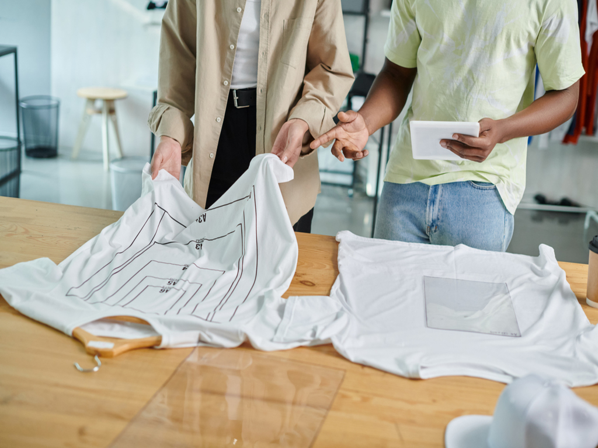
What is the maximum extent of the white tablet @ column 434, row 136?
Roughly 0.16 m
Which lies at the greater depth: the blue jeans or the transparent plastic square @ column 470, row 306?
The blue jeans
